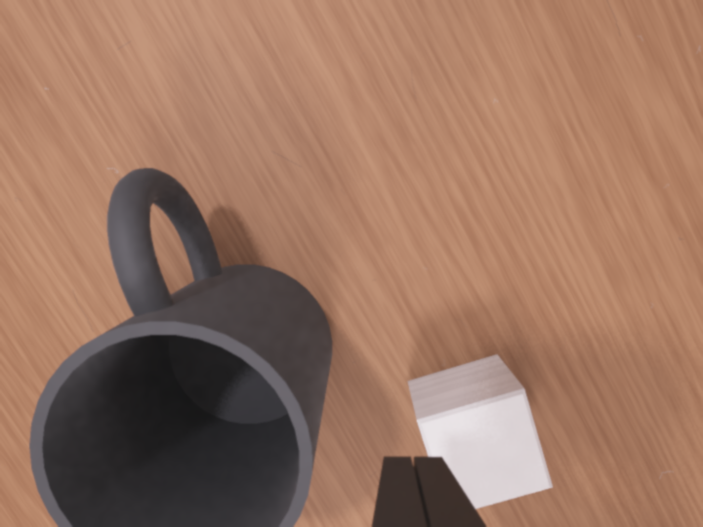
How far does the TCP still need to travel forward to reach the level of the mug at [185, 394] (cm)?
9.3 cm.
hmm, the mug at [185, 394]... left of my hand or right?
Left.
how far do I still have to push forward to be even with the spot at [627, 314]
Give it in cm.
9.7 cm.
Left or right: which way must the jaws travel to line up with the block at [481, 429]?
Right.
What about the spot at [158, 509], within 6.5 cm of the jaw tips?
Nope.
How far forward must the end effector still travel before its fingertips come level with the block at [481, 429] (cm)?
6.2 cm.
